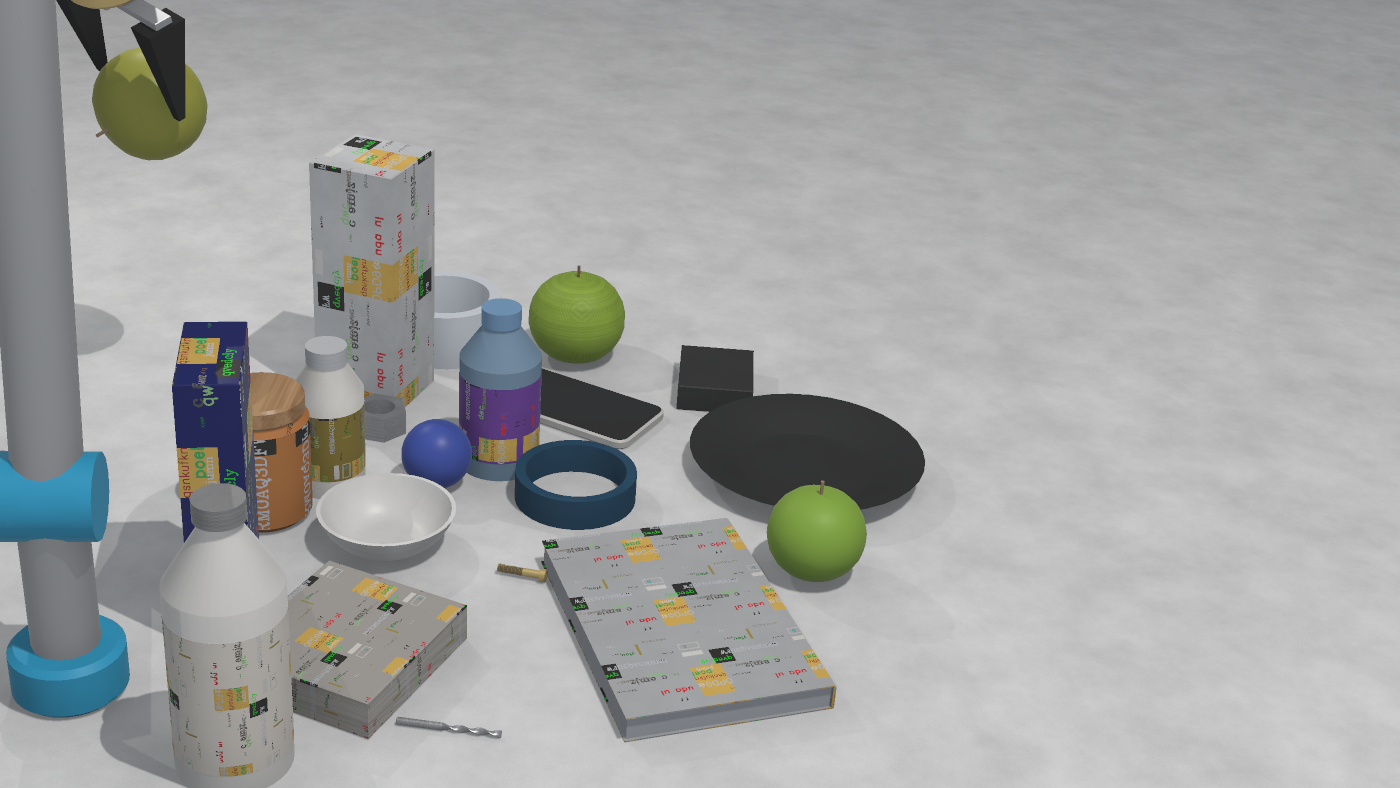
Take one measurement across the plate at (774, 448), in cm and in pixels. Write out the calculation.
Actual span ~ 18.4 cm
Opposite edges: (690, 445), (923, 456)
Apparent span = sqrt((923 - 690)**2 + (456 - 445)**2) = 233 px
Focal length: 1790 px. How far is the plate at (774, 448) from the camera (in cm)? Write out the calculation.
Depth = focal length * actual span / apparent span = 1790 * 18.4 / 233 = 141.4 cm
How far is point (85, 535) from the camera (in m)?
1.037
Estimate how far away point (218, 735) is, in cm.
101.5
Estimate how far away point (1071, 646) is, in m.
1.228
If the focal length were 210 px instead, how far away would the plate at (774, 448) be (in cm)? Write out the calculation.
Depth = focal length * actual span / apparent span = 210 * 18.4 / 233 = 16.6 cm
